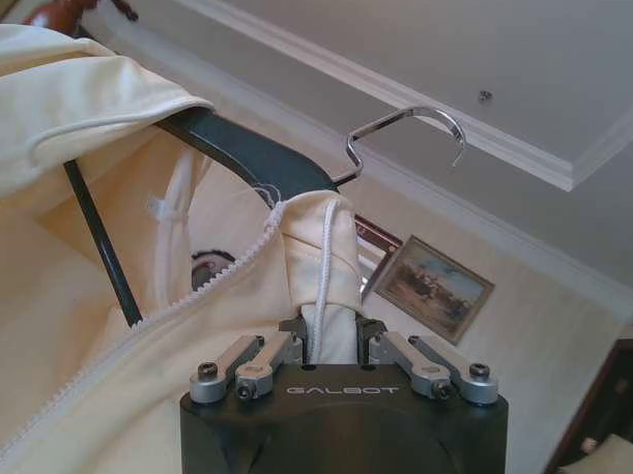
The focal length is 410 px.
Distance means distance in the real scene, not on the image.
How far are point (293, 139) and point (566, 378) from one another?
10.365ft

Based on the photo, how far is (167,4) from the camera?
12.158 feet

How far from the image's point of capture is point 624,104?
6.359 feet

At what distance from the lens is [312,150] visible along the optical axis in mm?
3960

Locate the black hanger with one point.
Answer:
[248, 155]

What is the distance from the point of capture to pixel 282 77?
3617 millimetres

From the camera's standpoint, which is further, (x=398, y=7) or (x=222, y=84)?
(x=222, y=84)

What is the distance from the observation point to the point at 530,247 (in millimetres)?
3478

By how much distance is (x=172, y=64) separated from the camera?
4616mm

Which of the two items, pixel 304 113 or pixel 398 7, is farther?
pixel 304 113

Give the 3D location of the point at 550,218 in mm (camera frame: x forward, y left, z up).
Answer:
(3013, -1733, 135)

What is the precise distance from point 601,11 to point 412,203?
7.270 feet

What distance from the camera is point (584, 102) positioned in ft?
6.783

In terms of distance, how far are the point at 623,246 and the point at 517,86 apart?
1.425 meters

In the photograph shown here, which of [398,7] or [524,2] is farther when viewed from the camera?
[398,7]

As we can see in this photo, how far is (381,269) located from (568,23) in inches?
89.29

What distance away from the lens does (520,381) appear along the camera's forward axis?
322.7cm

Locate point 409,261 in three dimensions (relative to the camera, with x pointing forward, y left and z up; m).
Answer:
(3.611, -0.825, -0.216)
